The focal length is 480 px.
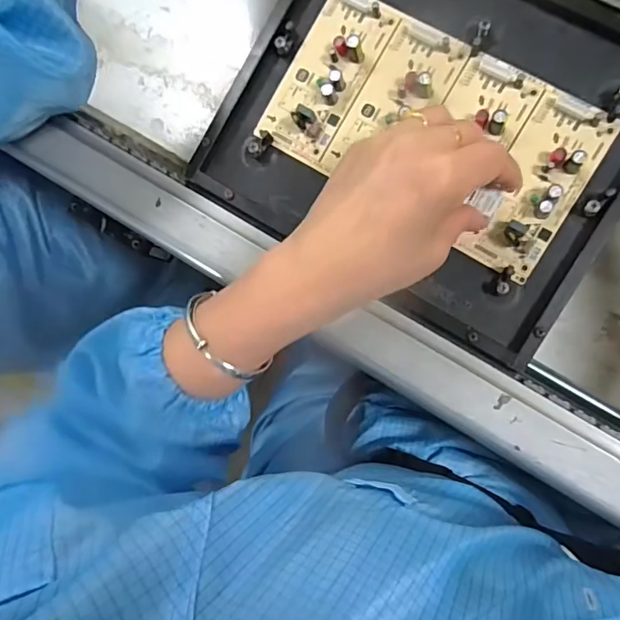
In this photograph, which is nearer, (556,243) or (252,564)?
(252,564)

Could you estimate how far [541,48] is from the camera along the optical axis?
32.4cm

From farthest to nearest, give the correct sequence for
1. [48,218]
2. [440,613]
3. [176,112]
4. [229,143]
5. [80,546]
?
[48,218], [176,112], [229,143], [80,546], [440,613]

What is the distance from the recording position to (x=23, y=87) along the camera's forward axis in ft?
1.02

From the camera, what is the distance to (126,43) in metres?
0.51

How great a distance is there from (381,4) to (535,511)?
413 mm

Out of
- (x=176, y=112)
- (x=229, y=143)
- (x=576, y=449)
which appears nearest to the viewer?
(x=576, y=449)

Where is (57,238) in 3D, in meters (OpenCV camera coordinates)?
(-0.286, -0.081, 0.572)

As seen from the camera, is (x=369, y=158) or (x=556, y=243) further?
(x=556, y=243)

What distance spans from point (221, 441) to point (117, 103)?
373 mm

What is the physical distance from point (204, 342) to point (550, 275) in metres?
0.23

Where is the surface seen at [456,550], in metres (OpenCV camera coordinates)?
(0.072, 0.116, 0.225)

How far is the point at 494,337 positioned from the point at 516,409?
50mm

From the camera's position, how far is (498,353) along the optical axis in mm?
313

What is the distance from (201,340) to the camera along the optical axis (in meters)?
0.28

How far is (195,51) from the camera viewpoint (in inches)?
19.83

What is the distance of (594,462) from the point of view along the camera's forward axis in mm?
297

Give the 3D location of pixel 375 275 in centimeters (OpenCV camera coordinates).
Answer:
(3.6, -1.8, 25.1)

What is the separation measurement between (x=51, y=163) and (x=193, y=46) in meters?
0.21

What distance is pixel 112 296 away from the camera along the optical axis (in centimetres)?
61.0

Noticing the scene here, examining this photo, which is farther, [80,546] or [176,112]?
[176,112]

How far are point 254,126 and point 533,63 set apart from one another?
0.665 feet

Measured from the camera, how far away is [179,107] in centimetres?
49.7
